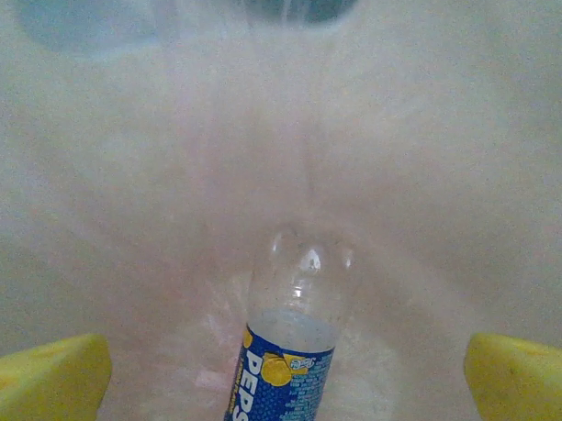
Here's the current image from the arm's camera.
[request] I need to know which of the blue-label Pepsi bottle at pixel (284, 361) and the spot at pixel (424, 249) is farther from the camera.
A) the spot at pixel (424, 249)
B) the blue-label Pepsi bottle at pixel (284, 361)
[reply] A
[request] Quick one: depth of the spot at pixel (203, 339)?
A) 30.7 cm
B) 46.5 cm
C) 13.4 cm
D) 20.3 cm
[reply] A
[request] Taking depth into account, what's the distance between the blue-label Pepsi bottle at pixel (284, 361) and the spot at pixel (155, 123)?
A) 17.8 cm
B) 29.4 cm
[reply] B
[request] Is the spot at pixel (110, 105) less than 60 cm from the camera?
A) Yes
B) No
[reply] A
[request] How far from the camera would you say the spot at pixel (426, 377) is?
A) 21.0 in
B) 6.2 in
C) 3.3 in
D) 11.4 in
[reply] D
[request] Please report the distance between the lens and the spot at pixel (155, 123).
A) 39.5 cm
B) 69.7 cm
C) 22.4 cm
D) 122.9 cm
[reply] A
